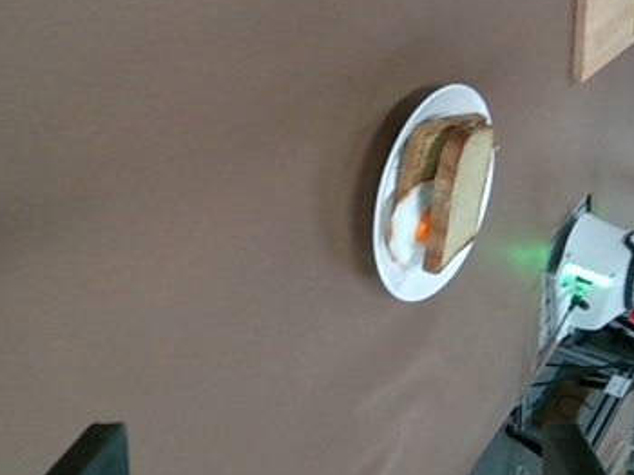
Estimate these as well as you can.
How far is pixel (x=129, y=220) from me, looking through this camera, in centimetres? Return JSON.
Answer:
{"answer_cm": 46.1}
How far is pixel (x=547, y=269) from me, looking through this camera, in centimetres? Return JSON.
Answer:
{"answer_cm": 112.1}
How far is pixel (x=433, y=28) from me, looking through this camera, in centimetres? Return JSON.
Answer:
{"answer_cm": 67.3}
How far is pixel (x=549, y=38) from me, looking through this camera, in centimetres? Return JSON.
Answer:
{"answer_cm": 89.6}
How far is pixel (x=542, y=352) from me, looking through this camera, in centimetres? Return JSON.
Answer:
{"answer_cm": 120.3}
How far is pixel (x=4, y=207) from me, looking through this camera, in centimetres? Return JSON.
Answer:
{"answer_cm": 39.6}
